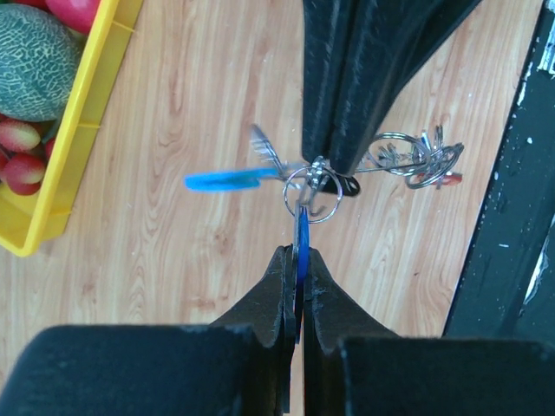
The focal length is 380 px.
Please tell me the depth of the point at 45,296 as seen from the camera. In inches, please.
22.5 in

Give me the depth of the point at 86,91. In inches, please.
16.9 in

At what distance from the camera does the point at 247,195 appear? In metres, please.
0.446 m

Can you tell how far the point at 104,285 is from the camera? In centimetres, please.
53.3 cm

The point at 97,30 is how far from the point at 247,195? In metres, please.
0.233 m

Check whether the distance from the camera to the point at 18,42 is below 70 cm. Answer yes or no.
yes

